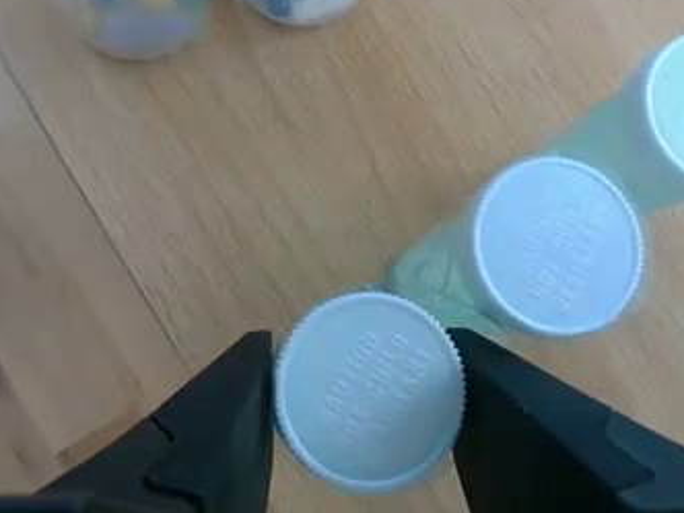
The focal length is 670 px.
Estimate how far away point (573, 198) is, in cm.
9.6
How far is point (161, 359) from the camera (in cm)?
28.7
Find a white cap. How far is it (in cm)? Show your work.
Position in the image: (367, 373)
Opposite edges: (369, 293), (369, 493)
Apparent span = 493 - 293 = 200 px
Real span ≈ 2.6 cm
Distance = focal length * real span / apparent span = 670 * 2.6 / 200 = 8.7 cm
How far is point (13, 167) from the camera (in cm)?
29.4
